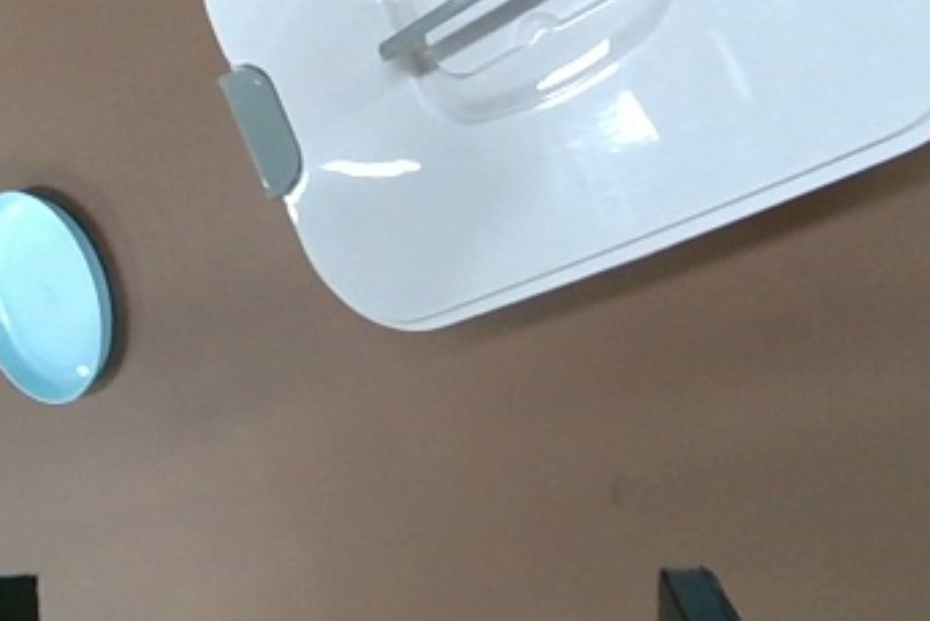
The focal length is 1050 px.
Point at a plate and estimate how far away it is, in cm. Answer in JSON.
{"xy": [36, 275], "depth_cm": 88.5}
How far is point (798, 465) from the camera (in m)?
0.547
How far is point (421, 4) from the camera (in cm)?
45.0
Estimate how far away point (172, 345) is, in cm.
81.5
